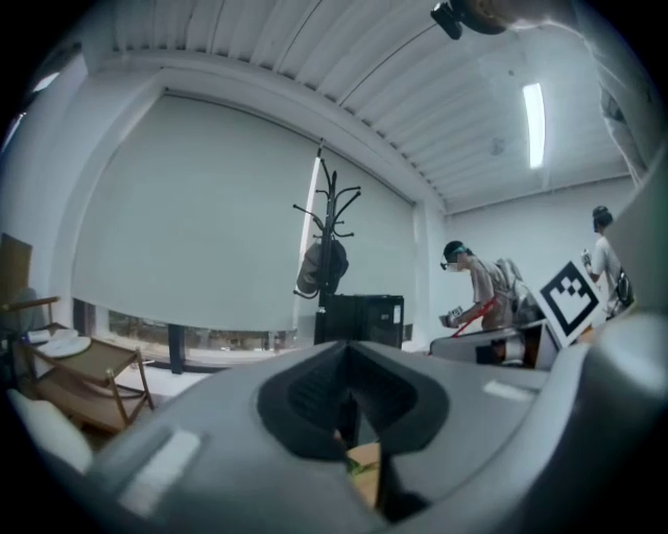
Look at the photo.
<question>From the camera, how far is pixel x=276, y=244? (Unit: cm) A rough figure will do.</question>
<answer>Roughly 106 centimetres from the viewpoint.</answer>
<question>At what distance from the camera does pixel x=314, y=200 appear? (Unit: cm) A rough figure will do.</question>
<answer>Pixel x=314, y=200 sits about 126 centimetres away.</answer>
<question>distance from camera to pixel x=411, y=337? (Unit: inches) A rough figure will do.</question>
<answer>Roughly 77 inches from the viewpoint.</answer>
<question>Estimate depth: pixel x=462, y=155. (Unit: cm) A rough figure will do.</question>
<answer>Approximately 146 centimetres.</answer>
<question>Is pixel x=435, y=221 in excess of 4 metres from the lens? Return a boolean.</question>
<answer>false</answer>
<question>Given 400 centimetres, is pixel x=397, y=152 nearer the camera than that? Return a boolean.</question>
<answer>true</answer>
